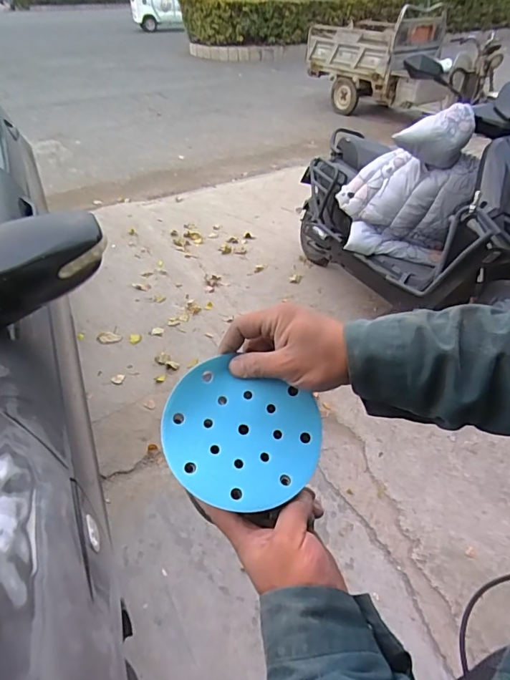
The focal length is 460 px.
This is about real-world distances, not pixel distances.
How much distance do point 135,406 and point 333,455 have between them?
86.9cm

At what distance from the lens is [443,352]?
369 mm

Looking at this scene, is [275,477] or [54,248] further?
[54,248]

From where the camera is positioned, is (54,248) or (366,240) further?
(366,240)

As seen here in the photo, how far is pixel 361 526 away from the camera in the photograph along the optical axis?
1538 mm

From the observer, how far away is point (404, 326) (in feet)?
1.285

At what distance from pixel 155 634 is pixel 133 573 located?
199 mm

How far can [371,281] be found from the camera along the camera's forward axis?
2.279 meters

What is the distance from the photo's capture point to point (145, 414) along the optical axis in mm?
1972

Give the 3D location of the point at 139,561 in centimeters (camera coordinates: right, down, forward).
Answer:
(-36.2, 69.3, 143.8)

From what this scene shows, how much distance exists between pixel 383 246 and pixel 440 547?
1.348m

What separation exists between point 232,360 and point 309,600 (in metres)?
0.207

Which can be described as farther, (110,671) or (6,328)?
(6,328)

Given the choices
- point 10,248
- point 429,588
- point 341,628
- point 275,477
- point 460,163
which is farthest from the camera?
point 460,163

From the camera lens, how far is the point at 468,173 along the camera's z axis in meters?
1.892

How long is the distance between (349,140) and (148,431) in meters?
1.823

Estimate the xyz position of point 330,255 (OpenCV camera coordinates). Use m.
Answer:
(0.432, -0.481, 2.629)

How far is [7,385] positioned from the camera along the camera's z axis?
771 mm

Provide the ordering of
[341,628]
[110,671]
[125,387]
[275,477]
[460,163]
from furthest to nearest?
[125,387] → [460,163] → [110,671] → [275,477] → [341,628]

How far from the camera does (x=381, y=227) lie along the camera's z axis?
220.4cm

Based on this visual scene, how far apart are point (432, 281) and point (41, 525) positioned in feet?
5.556

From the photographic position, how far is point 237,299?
264.6 centimetres

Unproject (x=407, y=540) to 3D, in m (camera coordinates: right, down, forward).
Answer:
(0.493, 0.645, 1.482)
